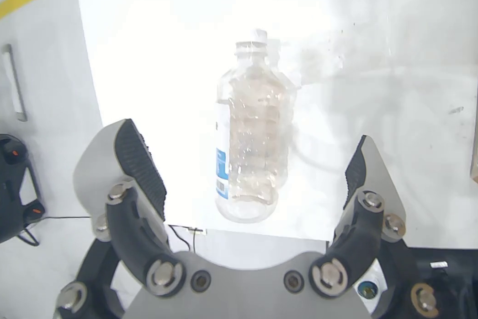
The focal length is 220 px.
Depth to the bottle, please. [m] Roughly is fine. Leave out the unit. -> 0.25
